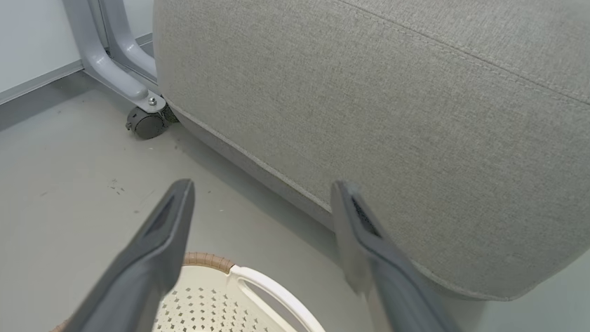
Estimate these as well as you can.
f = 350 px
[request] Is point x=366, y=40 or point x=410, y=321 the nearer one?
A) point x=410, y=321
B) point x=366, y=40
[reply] A
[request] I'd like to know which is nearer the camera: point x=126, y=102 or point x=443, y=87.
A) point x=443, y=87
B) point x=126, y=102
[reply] A
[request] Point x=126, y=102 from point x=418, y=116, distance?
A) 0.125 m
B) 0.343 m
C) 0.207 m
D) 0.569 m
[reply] D
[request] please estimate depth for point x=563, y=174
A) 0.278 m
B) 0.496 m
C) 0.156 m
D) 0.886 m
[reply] A
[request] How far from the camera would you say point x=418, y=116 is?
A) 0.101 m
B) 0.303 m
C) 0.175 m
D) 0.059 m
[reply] B
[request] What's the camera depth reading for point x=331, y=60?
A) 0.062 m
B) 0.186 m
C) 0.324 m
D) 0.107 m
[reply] C
